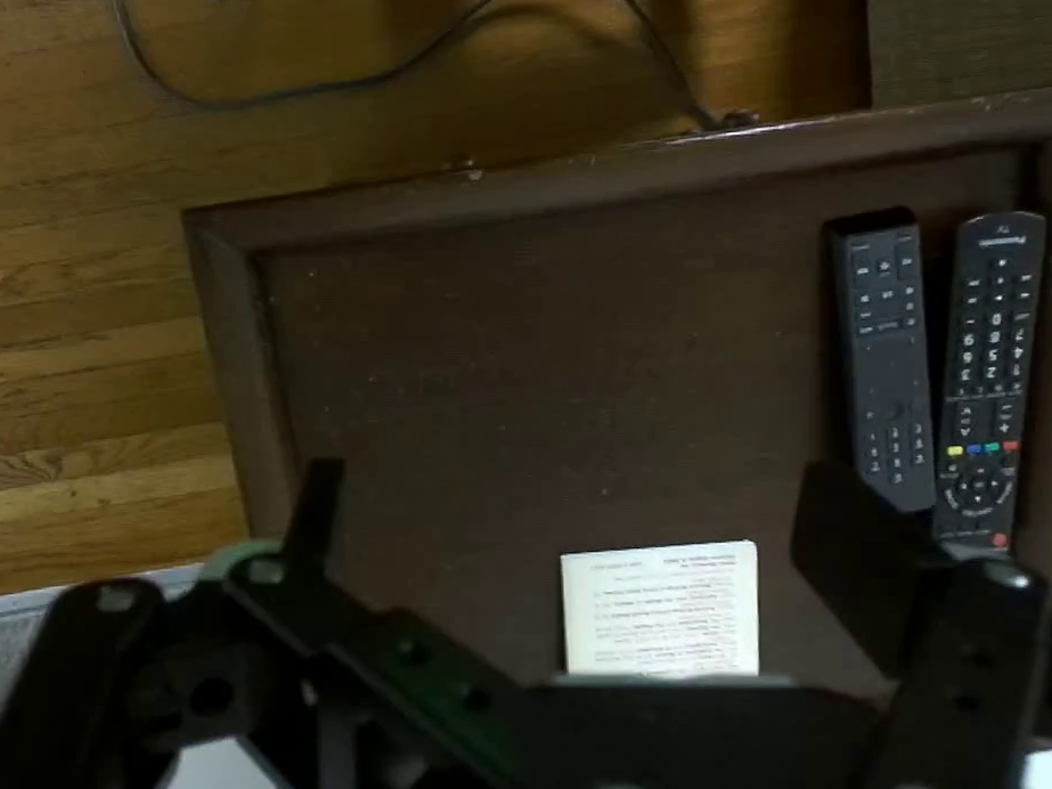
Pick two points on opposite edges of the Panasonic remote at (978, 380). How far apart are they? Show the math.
True size ≈ 4.8 cm
Endpoints: (944, 377), (1029, 385)
Size in pixels = √((1029 − 944)² + (385 − 377)²) = 85 px
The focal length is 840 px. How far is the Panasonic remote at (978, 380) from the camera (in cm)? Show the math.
Depth = focal length × true size / size in pixels = 840 × 4.8 / 85 = 47.4 cm
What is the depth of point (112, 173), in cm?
109.2
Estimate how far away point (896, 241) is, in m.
0.464
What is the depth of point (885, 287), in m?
0.469
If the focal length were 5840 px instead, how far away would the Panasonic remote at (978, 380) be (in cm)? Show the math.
Depth = focal length × true size / size in pixels = 5840 × 4.8 / 85 = 329.8 cm
